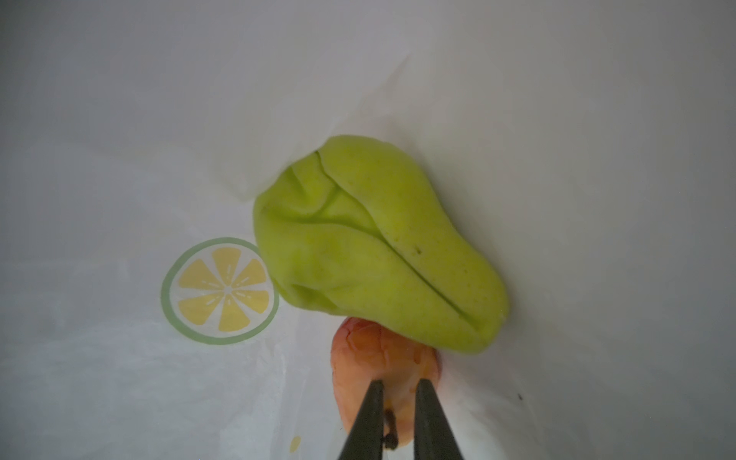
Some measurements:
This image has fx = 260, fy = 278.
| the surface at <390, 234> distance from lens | 2.8 in |
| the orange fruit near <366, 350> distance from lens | 3.4 in |
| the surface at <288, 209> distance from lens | 3.0 in |
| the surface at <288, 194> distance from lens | 3.0 in |
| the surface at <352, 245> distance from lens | 2.8 in |
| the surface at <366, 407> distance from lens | 2.9 in |
